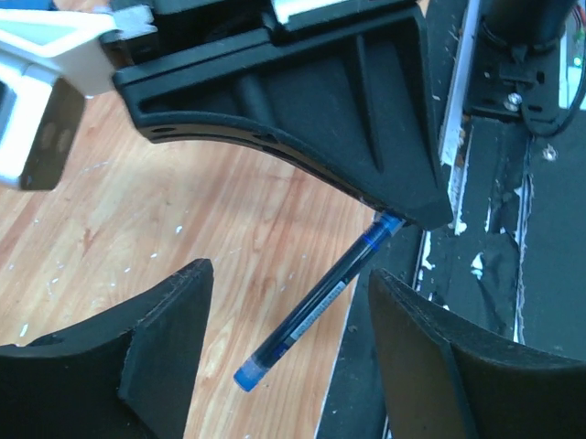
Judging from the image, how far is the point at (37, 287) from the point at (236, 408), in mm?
Estimated: 172 mm.
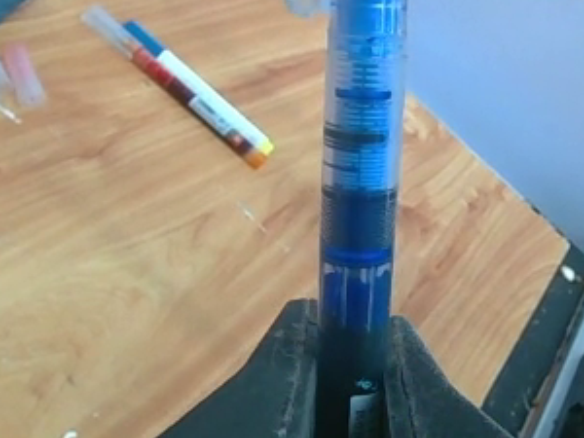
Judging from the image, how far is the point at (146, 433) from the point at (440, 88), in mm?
Estimated: 546 mm.
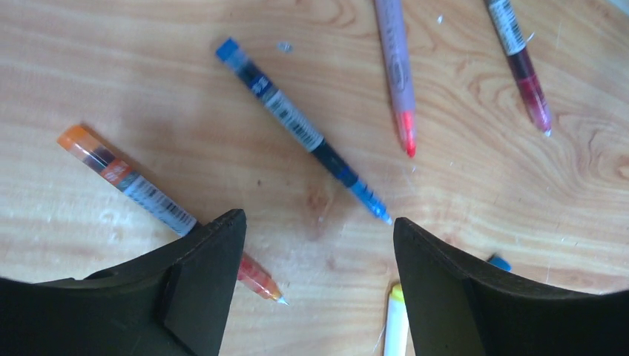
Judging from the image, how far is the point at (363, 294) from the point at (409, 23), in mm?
Estimated: 149 mm.
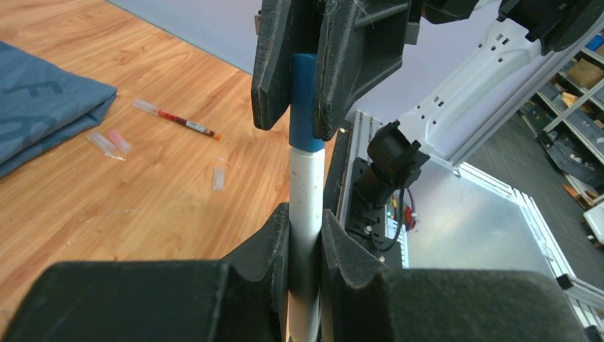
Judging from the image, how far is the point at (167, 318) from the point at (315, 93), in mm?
Estimated: 61 mm.
